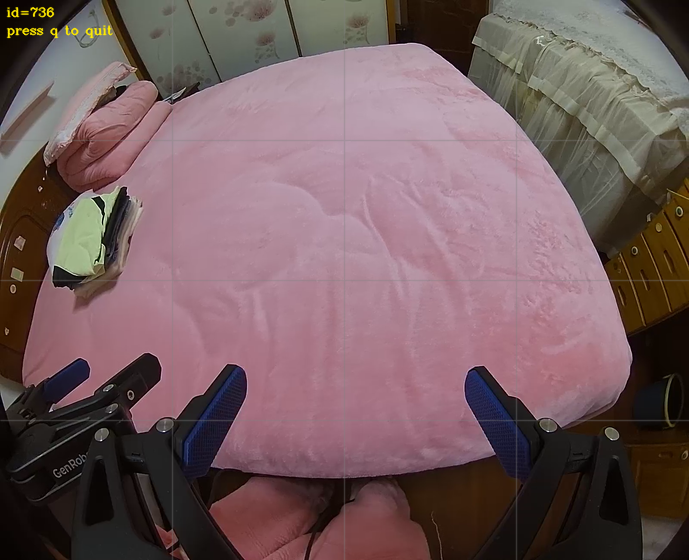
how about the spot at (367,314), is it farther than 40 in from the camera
No.
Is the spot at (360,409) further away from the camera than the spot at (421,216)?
No.
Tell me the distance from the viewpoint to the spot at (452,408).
Roughly 17 in.
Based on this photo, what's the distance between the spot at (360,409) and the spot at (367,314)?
Roughly 7 in.
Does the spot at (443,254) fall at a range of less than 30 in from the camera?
Yes.
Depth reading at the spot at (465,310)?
Roughly 20 in.
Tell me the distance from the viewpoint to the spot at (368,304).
Roughly 21 in.
